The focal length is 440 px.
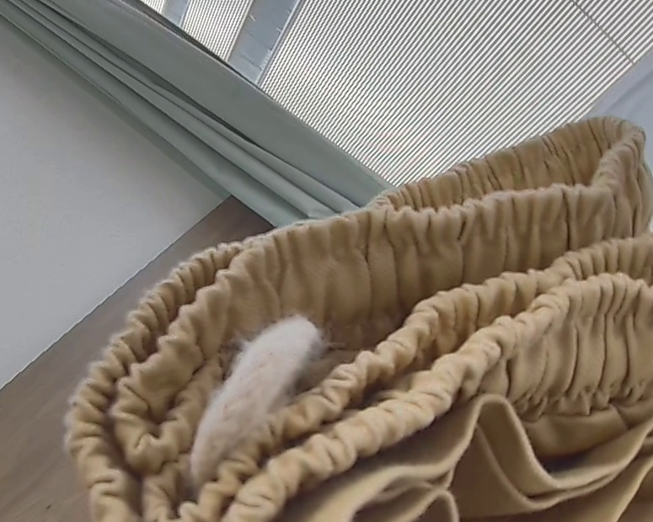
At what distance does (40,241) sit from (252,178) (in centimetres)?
59.8

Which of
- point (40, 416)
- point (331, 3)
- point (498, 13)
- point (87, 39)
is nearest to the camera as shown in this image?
point (40, 416)

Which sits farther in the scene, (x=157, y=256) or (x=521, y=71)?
(x=157, y=256)

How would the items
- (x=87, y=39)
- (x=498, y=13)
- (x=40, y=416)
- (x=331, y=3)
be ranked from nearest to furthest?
(x=40, y=416) → (x=498, y=13) → (x=331, y=3) → (x=87, y=39)

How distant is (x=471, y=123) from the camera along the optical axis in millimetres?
1006

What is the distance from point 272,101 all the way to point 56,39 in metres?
0.814

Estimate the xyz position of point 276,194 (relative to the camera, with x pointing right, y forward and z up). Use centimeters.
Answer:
(-13.0, 117.0, 18.0)

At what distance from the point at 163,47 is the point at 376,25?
57.7 centimetres

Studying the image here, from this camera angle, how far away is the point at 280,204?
1.172m

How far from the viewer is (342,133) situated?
1.150m

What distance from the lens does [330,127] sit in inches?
45.46

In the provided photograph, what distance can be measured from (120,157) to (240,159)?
40.2 centimetres

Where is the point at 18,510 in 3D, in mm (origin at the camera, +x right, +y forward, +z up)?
(-565, 626, -495)

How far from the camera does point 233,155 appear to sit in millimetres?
1160

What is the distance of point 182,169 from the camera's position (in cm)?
131.2

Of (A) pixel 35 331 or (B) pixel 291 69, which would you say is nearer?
(A) pixel 35 331

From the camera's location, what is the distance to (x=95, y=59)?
1151mm

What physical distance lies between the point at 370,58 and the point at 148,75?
2.063 feet

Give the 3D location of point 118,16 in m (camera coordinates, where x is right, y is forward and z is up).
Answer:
(-0.567, 1.073, 0.728)

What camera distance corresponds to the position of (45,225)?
0.987 meters

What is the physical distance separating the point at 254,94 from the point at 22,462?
1028 millimetres

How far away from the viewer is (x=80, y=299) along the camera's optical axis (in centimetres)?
93.8

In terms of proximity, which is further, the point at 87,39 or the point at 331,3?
the point at 87,39
